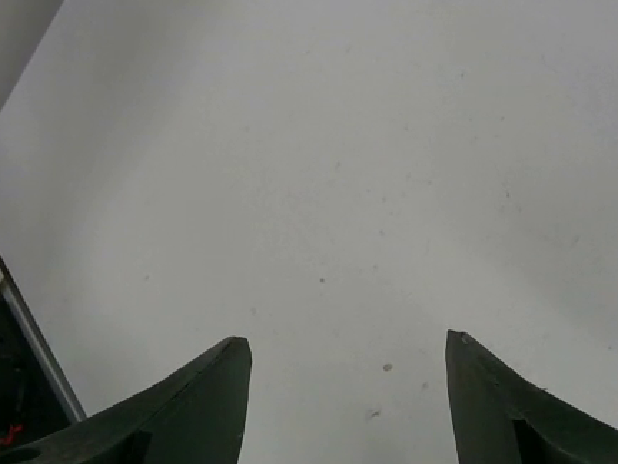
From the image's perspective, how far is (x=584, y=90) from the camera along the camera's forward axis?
0.921ft

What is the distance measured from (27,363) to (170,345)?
0.17 meters

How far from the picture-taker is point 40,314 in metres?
0.52

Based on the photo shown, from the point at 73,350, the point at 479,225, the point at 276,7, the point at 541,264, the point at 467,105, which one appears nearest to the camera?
the point at 541,264

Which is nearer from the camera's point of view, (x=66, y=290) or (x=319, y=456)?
(x=319, y=456)

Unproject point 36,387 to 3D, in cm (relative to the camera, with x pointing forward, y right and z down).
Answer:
(48.5, -22.6, 13.0)

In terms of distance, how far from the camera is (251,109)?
0.42 meters

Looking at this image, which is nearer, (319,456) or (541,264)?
(541,264)

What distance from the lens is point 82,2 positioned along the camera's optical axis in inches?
23.58

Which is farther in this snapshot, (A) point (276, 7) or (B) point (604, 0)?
(A) point (276, 7)

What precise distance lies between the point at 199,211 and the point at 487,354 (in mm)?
333

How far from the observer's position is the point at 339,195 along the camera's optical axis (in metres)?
0.36

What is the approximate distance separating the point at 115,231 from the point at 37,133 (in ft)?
0.59

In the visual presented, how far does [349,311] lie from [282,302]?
0.05m

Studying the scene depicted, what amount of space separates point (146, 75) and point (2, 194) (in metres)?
0.22

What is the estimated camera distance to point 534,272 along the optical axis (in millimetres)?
273

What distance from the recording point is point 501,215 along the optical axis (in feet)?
0.95

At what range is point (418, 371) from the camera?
0.30 metres

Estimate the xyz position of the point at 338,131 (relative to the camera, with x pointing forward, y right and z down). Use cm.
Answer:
(36.9, 2.0, -6.4)

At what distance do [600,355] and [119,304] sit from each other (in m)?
0.35

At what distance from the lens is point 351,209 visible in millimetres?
348

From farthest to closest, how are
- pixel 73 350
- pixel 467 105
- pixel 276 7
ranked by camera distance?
pixel 73 350
pixel 276 7
pixel 467 105

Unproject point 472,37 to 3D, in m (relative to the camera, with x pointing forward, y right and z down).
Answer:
(0.327, 0.095, -0.112)
